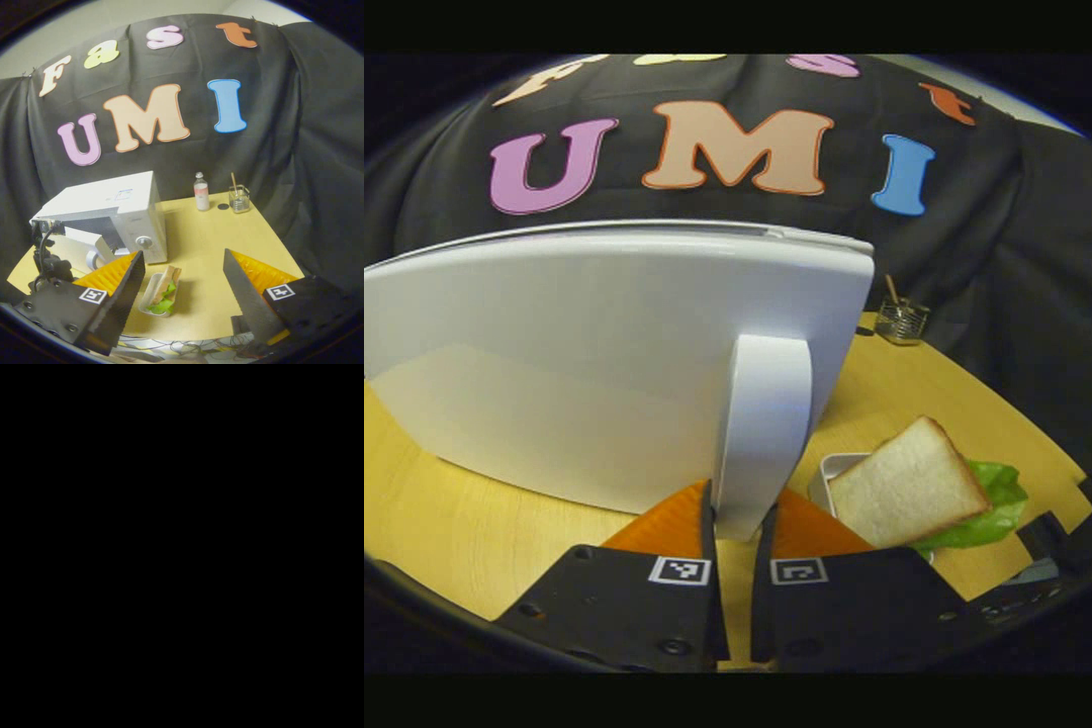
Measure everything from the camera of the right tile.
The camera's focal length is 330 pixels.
Of the two, the surface at (731, 275) and the surface at (953, 567), the farther is the surface at (953, 567).
Looking through the camera, the surface at (871, 165) is about 50.0 centimetres away.
Relative to the camera, the surface at (890, 254) sits at a depth of 64.9 centimetres.
The nearer to the camera, of the surface at (553, 335) and the surface at (964, 237), is the surface at (553, 335).
In camera coordinates, the surface at (821, 178) has a depth of 54.2 centimetres.
